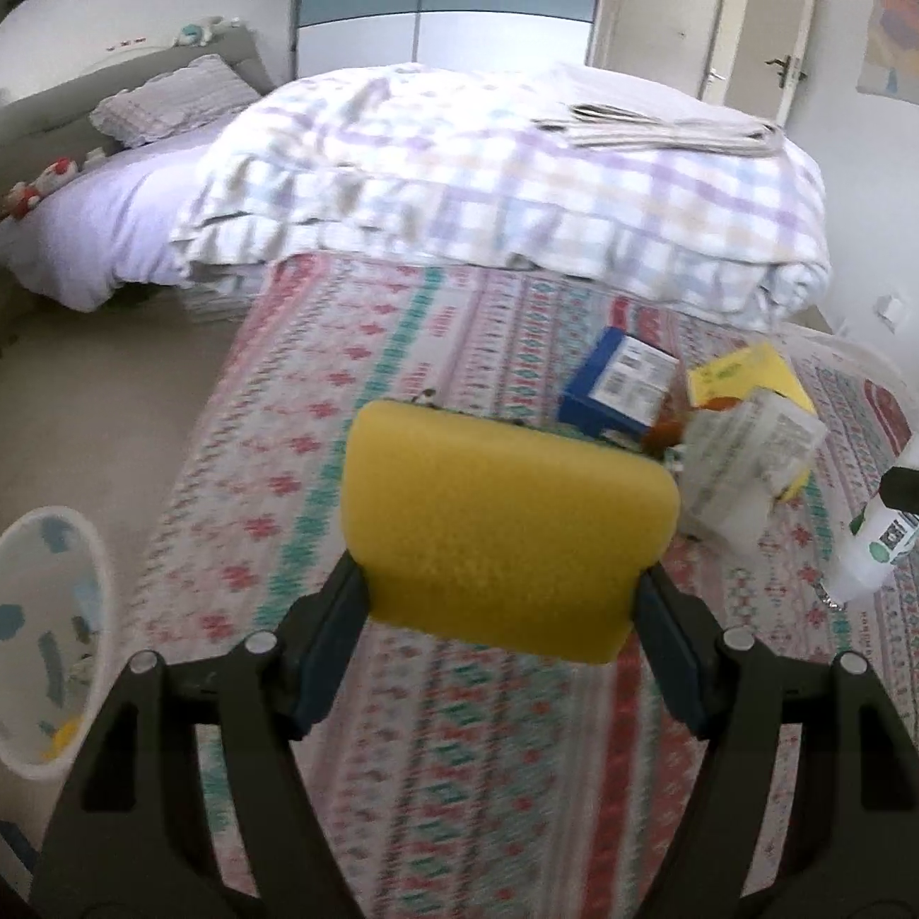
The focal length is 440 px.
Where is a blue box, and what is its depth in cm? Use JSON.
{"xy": [622, 382], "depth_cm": 25.8}
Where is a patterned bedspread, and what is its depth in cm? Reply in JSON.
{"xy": [445, 743], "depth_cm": 14.2}
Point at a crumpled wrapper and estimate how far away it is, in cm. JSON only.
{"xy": [749, 453], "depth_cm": 20.3}
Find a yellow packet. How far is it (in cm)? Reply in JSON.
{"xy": [749, 368], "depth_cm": 24.3}
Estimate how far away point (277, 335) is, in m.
0.285
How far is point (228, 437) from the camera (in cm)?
22.3
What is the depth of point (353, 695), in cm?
14.9
